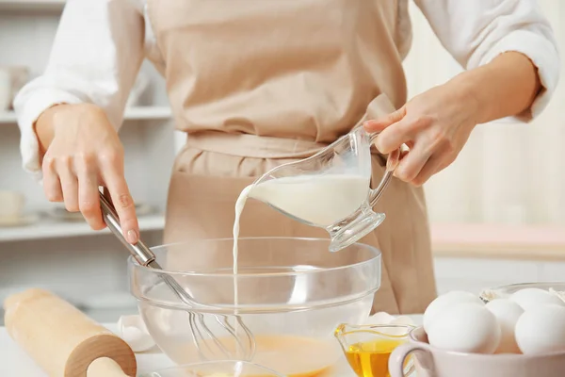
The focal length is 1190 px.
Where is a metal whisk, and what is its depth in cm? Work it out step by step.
Pixel: (196, 319)
Endpoints: (100, 192), (245, 360)
Size in pixels = sqrt((245 - 100)^2 + (360 - 192)^2) = 222 px
True size ≈ 21.1 cm
Depth = focal length * true size / size in pixels = 1190 * 21.1 / 222 = 113.1 cm
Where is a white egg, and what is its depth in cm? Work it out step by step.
Pixel: (465, 329)
Endpoints: (429, 330), (499, 330)
Size in pixels = 499 - 429 = 70 px
True size ≈ 5.5 cm
Depth = focal length * true size / size in pixels = 1190 * 5.5 / 70 = 93.5 cm
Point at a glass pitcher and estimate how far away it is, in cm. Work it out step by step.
Pixel: (328, 189)
Endpoints: (249, 195), (386, 186)
Size in pixels = sqrt((386 - 249)^2 + (195 - 186)^2) = 137 px
True size ≈ 14.3 cm
Depth = focal length * true size / size in pixels = 1190 * 14.3 / 137 = 124.2 cm
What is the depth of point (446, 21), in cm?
161.3
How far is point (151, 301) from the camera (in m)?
1.148
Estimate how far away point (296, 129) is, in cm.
154.0
